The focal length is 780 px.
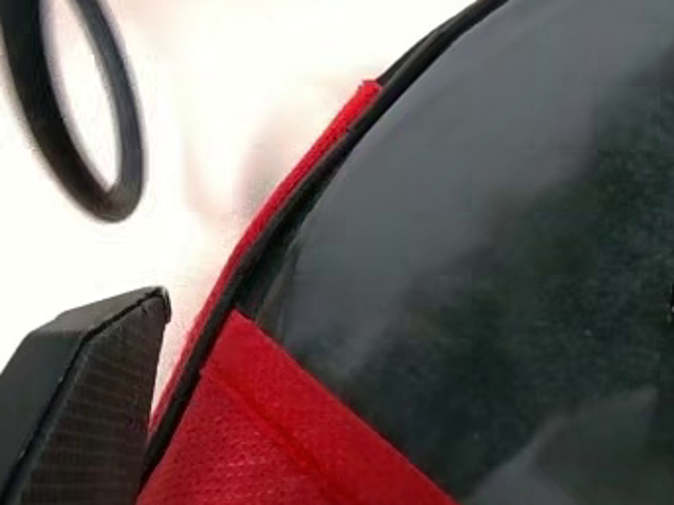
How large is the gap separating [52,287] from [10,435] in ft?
0.307

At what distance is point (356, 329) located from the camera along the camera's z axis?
11.0 centimetres

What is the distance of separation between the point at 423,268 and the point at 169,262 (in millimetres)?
59

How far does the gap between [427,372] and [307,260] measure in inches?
0.98

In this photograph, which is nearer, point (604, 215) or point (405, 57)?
point (604, 215)

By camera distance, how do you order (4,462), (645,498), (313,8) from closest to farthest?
(4,462) → (645,498) → (313,8)

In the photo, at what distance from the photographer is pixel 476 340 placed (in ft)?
0.351

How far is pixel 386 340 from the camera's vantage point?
109mm

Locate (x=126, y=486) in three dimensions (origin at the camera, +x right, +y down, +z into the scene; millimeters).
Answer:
(-25, 27, 91)

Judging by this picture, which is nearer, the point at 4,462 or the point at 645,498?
the point at 4,462

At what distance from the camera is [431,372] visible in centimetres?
10.6

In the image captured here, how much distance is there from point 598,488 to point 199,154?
0.348 ft

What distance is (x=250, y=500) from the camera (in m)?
0.097

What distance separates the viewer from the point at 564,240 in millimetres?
112

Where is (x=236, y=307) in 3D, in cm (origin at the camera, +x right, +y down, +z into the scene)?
(-1.5, 0.8, 11.6)

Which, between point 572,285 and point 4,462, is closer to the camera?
point 4,462

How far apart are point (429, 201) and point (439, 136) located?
12 mm

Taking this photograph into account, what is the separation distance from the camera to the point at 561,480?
9.5 cm

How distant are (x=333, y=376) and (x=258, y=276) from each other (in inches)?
0.78

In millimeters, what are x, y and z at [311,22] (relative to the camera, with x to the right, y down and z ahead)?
(-6, -54, 181)

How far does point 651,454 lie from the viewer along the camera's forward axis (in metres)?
0.094

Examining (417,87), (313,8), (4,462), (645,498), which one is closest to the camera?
(4,462)

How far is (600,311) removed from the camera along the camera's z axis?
0.348ft
